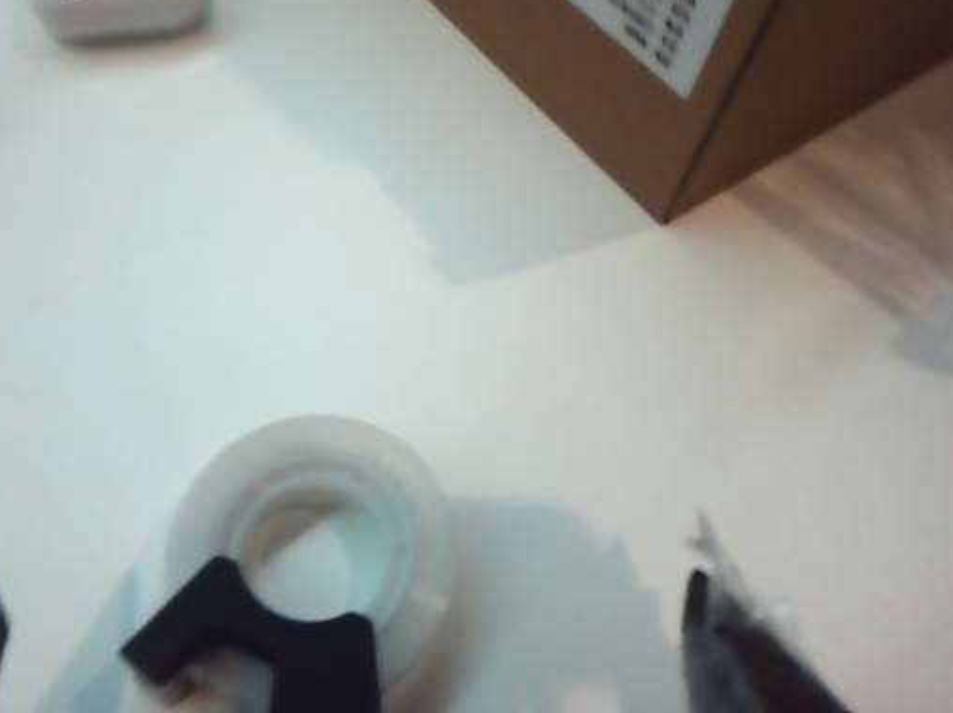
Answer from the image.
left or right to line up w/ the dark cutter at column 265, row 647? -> I'd say left.
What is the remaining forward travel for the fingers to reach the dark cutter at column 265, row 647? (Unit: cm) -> 1.9 cm in the pointing direction.
